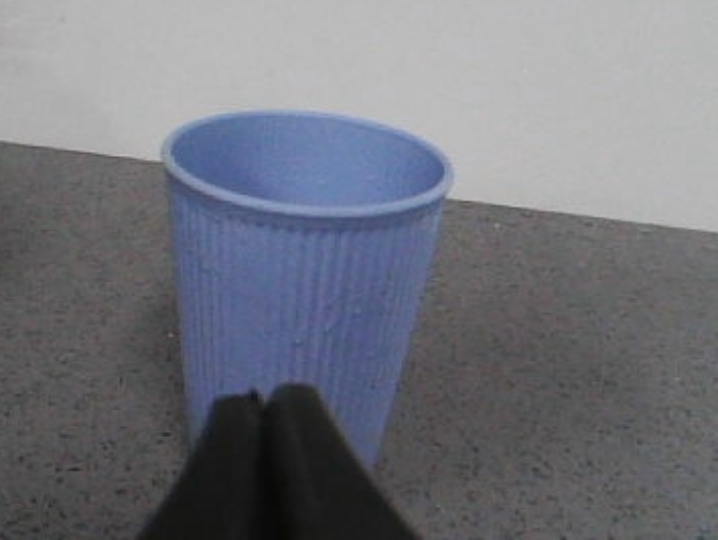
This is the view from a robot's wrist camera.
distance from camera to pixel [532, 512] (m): 0.319
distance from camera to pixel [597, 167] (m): 0.555
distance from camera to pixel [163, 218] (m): 0.492
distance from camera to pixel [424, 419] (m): 0.359
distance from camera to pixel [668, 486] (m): 0.341
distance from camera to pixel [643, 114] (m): 0.539
